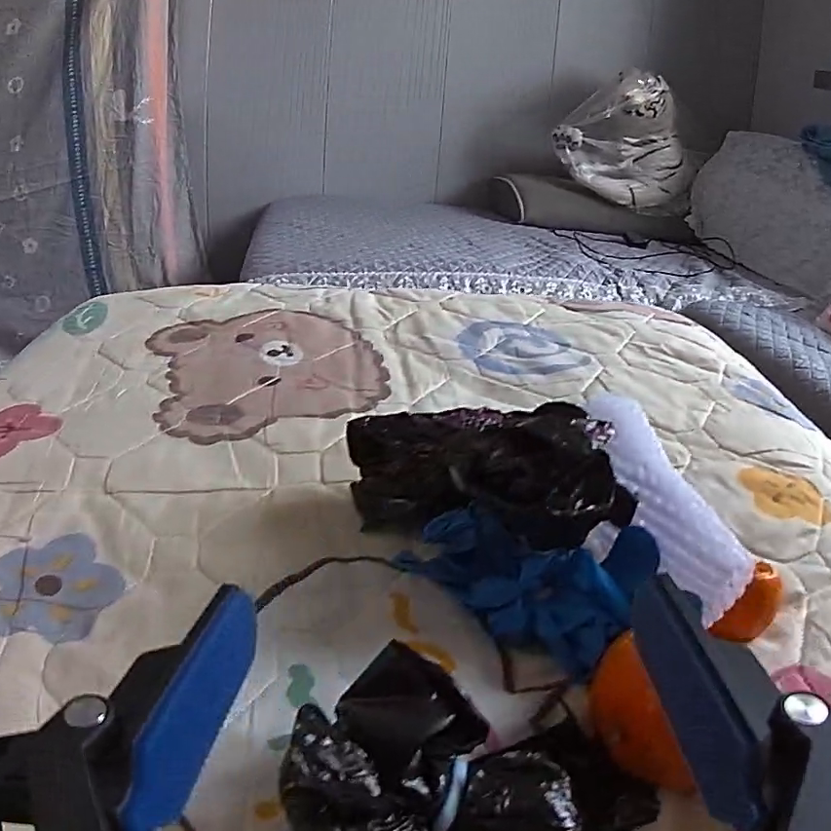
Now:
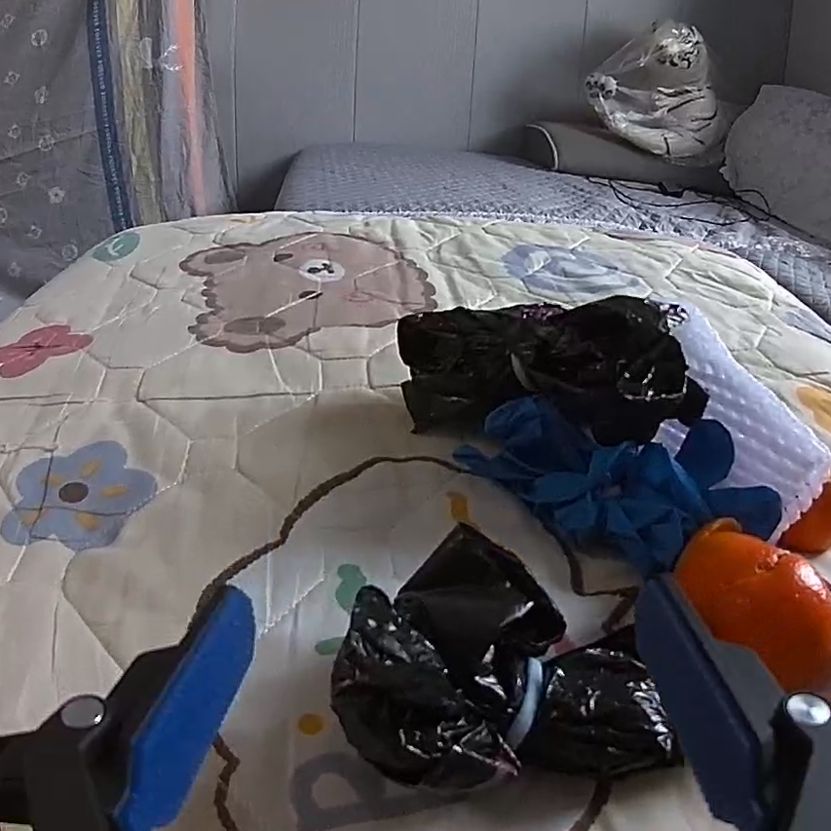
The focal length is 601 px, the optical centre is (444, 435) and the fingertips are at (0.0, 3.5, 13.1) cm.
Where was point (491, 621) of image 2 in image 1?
[416, 733]
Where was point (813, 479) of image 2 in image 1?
[735, 582]
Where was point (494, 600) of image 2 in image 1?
[419, 716]
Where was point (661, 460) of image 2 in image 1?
[589, 566]
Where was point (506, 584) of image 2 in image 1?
[432, 696]
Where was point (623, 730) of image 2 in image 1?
[534, 825]
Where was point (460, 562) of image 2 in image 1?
[391, 677]
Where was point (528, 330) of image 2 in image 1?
[465, 442]
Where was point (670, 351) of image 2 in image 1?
[599, 464]
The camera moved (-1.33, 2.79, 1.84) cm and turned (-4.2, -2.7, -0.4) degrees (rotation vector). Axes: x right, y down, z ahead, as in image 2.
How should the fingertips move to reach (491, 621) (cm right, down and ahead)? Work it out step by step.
In image 1: (416, 733)
Lens distortion: too large to triangulate
Depth ~ 15.1 cm
Right of the camera = (x - centre x) * depth / focal length = (491 - 444) * 15.1 / 601 = 1.2 cm
Down from the camera = (y - centre y) * depth / focal length = (621 - 435) * 15.1 / 601 = 4.7 cm
Offset = (right, down, depth) - fingertips = (1.2, 4.7, 15.1) - (0.0, 3.5, 13.1) = (1.2, 1.2, 2.0) cm
Would the fingertips close on that exact spot? no
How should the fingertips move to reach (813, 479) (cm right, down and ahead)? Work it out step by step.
In image 1: (735, 582)
Lens distortion: too large to triangulate
Depth ~ 19.7 cm
Right of the camera ~ 14.1 cm
Down from the camera ~ 1.7 cm
Offset = (right, down, depth) - fingertips = (14.1, 1.7, 19.7) - (0.0, 3.5, 13.1) = (14.1, -1.8, 6.6) cm
Would the fingertips close on that exact spot? no
